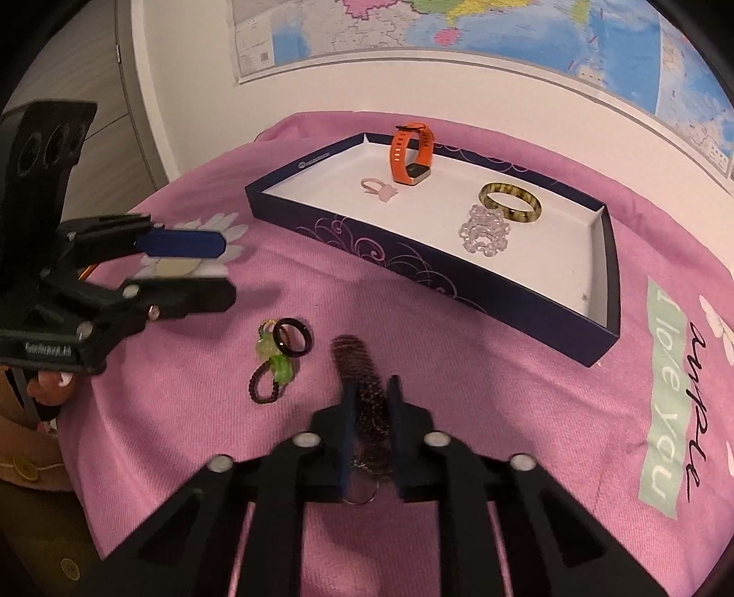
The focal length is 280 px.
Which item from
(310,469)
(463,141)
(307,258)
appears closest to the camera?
(310,469)

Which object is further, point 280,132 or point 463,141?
point 280,132

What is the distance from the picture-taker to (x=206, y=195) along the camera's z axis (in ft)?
0.968

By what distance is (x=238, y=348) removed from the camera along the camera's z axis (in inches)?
5.85

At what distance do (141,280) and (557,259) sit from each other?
26.0 cm

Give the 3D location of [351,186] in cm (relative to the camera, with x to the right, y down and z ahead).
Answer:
(-1.7, -13.1, 26.0)

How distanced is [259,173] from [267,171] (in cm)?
1.0

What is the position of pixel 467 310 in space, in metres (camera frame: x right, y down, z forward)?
(0.057, -0.004, 0.156)

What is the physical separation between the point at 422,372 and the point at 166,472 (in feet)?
0.473

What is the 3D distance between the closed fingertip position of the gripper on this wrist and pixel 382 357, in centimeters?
2.1

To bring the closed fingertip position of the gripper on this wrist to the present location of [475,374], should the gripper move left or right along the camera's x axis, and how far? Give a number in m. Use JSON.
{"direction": "right", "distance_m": 0.052}

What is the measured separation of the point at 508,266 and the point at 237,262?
20.1cm

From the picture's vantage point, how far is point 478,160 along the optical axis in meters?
0.250

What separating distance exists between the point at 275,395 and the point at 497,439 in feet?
0.344

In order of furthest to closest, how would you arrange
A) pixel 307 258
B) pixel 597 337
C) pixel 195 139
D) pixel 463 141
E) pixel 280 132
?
1. pixel 195 139
2. pixel 280 132
3. pixel 463 141
4. pixel 307 258
5. pixel 597 337

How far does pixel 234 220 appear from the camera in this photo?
24.1 centimetres

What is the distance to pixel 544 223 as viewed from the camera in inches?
8.24

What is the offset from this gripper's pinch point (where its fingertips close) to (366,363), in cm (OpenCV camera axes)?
(-0.2, -1.5, 0.3)

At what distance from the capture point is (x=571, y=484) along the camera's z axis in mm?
88

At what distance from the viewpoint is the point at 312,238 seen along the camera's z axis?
0.684ft

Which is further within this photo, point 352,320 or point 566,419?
point 352,320

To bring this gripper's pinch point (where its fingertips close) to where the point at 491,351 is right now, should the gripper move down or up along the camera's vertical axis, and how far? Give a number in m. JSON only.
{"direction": "up", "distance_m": 0.019}

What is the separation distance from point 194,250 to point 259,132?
581 millimetres

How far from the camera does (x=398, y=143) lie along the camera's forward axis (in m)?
0.219

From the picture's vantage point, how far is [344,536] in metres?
0.088

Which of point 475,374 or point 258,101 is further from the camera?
point 258,101

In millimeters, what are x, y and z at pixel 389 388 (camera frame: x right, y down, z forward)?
(8, 28, 107)
